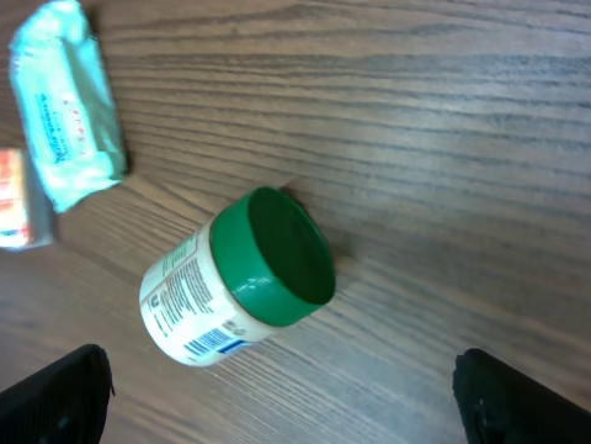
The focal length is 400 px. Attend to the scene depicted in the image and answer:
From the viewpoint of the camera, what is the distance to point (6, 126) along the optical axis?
326 millimetres

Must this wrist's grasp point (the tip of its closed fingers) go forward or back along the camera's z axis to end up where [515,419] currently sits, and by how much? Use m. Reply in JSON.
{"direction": "back", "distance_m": 0.023}

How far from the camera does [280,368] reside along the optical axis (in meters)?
0.247

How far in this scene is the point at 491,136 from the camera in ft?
0.594

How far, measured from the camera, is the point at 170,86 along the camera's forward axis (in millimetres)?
250

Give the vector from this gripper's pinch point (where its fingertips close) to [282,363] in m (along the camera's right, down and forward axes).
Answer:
(-0.006, 0.052, 0.151)

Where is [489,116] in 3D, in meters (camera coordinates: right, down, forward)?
(0.087, -0.047, 0.180)

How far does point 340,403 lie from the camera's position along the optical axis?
0.766ft

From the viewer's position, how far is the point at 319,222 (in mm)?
222

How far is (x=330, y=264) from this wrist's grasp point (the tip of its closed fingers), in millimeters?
119

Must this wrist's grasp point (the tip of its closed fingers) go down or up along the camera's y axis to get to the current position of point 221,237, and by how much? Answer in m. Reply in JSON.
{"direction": "up", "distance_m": 0.028}

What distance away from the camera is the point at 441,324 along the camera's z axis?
0.667 ft

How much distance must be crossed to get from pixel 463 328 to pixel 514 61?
4.93 inches

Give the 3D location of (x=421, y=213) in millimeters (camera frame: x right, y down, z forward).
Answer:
(62, -4, 199)

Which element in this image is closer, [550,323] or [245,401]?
[550,323]

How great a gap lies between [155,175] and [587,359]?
0.257 m

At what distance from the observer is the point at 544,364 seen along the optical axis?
0.186m

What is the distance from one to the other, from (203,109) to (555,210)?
0.193 metres

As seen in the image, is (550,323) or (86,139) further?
(86,139)

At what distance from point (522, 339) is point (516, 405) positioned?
0.449 feet

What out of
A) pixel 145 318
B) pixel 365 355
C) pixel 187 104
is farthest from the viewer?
pixel 187 104

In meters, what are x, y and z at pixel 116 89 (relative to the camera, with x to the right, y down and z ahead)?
(-0.123, -0.091, 0.269)

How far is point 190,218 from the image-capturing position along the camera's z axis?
25.9 cm

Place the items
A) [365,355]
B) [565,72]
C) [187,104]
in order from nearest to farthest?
[565,72]
[365,355]
[187,104]

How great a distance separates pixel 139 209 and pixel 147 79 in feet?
0.285

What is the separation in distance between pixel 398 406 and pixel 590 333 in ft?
0.325
